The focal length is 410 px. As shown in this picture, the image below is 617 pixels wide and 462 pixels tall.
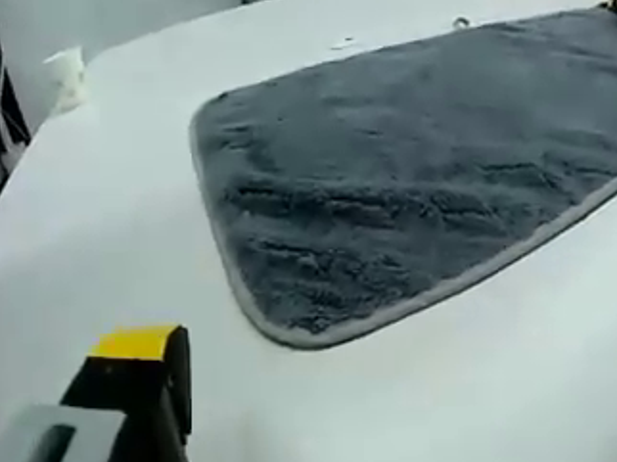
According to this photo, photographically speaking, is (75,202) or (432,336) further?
(75,202)

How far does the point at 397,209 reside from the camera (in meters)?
0.21

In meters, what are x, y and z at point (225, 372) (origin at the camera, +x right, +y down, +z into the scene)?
(-0.039, 0.063, 0.170)

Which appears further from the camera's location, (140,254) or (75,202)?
(75,202)

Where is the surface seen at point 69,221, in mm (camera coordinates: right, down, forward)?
(-198, 3, 290)

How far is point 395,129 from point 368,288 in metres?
0.15

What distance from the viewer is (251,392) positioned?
0.527 ft

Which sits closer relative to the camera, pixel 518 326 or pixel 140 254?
pixel 518 326

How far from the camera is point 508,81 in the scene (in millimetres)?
311

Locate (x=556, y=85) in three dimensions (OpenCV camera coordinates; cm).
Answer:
(21.7, -12.5, 29.1)

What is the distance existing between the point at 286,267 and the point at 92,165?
0.879 feet

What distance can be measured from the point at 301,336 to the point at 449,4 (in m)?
0.67

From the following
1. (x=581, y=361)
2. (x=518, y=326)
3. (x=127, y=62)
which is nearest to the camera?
(x=581, y=361)

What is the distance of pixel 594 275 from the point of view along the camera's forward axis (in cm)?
15.5

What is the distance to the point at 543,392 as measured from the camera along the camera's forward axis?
12.7 centimetres

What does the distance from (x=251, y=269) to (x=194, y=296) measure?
3.5 centimetres

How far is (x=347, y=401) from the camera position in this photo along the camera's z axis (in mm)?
149

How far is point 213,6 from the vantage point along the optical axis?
2324 mm

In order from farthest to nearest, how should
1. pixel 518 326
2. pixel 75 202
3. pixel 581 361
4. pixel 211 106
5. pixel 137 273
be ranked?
pixel 211 106 → pixel 75 202 → pixel 137 273 → pixel 518 326 → pixel 581 361

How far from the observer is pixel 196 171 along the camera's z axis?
30.4 centimetres

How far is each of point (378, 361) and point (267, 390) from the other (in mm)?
48

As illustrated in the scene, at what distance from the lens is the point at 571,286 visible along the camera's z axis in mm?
156

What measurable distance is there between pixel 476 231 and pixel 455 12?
52.9 cm
